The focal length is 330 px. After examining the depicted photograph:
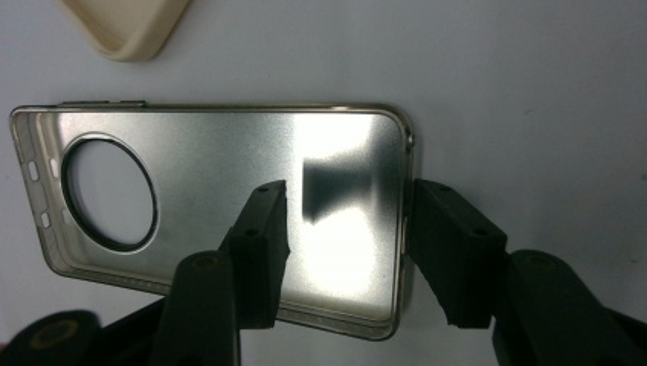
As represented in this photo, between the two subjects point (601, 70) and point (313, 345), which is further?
point (313, 345)

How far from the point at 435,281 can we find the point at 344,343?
70mm

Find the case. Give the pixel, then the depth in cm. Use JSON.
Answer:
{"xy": [229, 176], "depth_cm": 13.2}

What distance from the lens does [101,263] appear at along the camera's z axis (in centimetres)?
17.3

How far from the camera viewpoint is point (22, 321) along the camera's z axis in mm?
219

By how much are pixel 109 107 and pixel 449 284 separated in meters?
0.148

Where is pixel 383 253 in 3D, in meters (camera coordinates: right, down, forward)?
(0.022, 0.025, 0.118)

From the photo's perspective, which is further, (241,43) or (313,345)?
(313,345)

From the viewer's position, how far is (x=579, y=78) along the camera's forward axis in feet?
0.284

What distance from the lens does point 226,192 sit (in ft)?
0.441

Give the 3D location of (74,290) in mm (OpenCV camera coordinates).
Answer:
(-144, 62, 190)

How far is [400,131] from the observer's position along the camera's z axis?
0.342ft

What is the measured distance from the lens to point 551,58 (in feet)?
0.287

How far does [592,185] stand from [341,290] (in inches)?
3.46

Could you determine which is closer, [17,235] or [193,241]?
[193,241]

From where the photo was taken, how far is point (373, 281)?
0.123 m

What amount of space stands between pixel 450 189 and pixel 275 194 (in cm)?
5.0

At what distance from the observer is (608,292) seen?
0.098 metres
